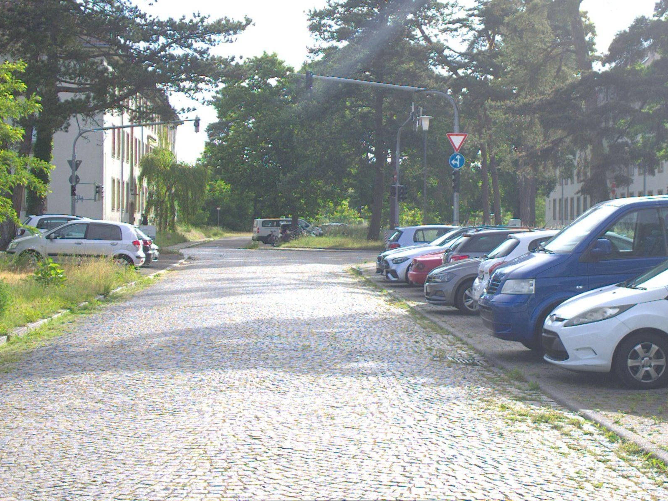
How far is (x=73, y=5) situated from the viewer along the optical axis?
5808 cm

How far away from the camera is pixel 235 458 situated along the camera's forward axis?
30.0 ft

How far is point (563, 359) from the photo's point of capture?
14805 mm

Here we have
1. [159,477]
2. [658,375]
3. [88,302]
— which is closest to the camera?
[159,477]

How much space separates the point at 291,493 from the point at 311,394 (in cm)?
494

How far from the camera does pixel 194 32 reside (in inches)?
2335

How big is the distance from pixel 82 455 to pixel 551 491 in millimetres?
3060

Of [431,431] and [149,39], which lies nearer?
[431,431]

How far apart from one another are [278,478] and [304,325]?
12687 mm

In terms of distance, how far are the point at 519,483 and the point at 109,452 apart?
270 centimetres

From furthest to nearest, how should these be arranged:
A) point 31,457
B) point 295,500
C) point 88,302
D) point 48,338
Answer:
1. point 88,302
2. point 48,338
3. point 31,457
4. point 295,500

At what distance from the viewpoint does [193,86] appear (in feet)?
187

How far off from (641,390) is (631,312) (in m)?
0.77

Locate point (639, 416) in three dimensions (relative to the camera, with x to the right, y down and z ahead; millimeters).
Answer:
(2604, 1403, 12163)

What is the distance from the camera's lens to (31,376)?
14.5m

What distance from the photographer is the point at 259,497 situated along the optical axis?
782 cm

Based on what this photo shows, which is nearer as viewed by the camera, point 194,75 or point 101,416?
point 101,416

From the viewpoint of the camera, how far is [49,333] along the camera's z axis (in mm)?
20130

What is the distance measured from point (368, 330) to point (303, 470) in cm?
1166

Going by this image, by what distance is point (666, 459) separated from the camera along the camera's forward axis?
9818 mm

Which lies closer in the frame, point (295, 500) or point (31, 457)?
point (295, 500)

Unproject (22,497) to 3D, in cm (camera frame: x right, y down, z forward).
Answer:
(-172, 136, 791)

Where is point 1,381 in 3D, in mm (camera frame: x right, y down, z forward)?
(-3273, 1282, 14126)
